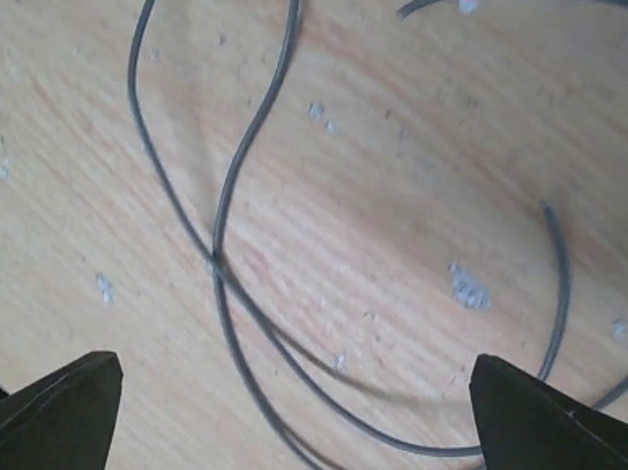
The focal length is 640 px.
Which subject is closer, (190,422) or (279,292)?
(279,292)

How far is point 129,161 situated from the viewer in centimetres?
23.7

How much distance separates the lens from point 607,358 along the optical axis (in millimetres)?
193

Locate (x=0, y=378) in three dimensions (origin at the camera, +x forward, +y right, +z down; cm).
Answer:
(28.0, -14.1, 6.5)

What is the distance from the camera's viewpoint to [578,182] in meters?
0.19

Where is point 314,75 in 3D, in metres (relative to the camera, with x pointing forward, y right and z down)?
(0.208, 0.000, -0.050)

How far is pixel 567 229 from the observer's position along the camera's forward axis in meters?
0.19

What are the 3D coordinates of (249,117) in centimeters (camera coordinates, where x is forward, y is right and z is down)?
(21.8, -2.2, -3.9)

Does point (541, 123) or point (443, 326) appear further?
point (443, 326)

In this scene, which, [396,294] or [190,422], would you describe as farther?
[190,422]

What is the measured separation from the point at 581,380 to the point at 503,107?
0.288 feet

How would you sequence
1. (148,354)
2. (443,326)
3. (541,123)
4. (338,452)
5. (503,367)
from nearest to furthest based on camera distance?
1. (503,367)
2. (541,123)
3. (443,326)
4. (338,452)
5. (148,354)

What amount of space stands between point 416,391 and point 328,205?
2.77 inches

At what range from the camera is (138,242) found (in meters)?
0.24

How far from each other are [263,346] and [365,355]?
1.53 inches

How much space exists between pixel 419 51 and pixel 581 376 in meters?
0.11

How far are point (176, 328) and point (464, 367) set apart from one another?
4.30 inches

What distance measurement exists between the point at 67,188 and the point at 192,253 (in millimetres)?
58

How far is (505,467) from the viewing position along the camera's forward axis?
0.409 ft

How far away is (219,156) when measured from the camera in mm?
224

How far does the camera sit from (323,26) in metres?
0.20

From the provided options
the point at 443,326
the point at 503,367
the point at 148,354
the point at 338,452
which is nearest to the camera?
the point at 503,367

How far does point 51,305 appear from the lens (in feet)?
0.86
